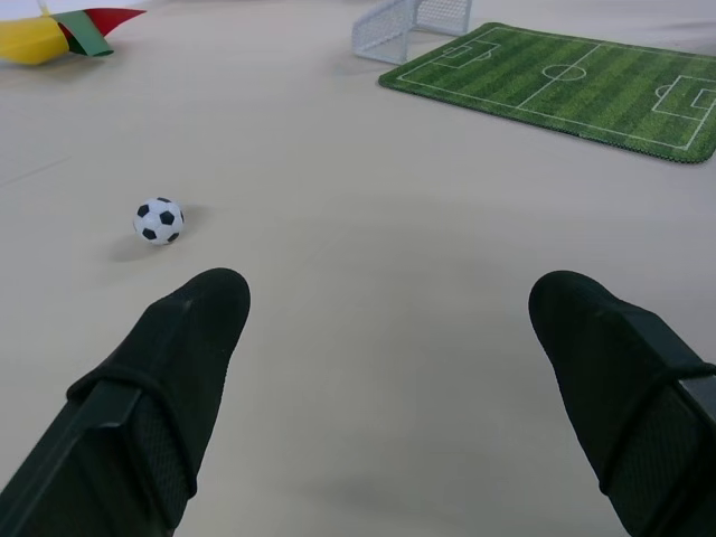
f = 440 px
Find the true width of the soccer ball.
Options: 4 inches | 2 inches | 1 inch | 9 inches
1 inch
